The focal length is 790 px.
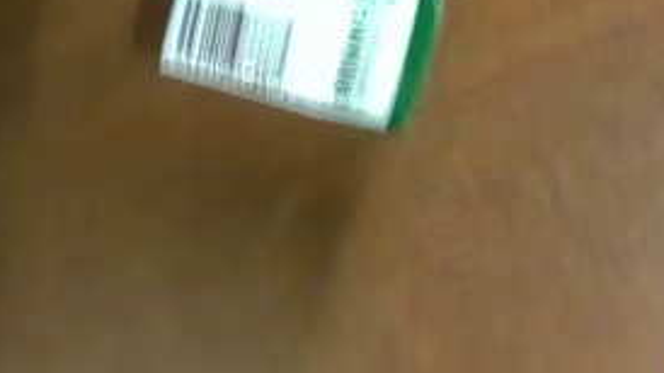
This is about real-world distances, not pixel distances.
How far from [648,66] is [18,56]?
15.7 cm

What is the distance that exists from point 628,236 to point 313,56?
0.078 metres

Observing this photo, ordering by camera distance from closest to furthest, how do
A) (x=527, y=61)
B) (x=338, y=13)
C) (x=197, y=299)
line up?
(x=338, y=13), (x=527, y=61), (x=197, y=299)

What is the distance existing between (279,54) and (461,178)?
0.053 metres

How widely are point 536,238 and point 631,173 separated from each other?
24 millimetres

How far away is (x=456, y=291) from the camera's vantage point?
0.185 metres

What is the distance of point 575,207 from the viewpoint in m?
0.178

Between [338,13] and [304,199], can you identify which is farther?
[304,199]

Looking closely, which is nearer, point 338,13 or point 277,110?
point 338,13

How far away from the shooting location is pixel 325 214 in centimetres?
19.1

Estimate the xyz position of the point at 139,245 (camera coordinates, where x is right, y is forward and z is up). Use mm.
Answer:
(-50, 202, -15)

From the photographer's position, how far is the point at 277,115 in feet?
0.628

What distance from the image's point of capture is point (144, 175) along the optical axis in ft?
0.656

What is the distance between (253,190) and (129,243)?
0.037 m

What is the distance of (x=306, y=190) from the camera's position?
19.1 centimetres

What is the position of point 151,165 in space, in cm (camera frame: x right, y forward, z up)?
(-4.7, 19.9, 0.5)

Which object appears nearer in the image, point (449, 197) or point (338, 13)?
point (338, 13)

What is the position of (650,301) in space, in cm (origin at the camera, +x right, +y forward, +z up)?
(6.7, 17.7, -2.4)

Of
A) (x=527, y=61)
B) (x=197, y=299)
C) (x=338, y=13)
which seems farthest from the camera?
(x=197, y=299)

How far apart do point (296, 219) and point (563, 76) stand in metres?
0.069

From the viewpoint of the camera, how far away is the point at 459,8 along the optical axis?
180 mm

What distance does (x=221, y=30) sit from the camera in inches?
6.34

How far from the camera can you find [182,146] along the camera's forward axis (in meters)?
0.197
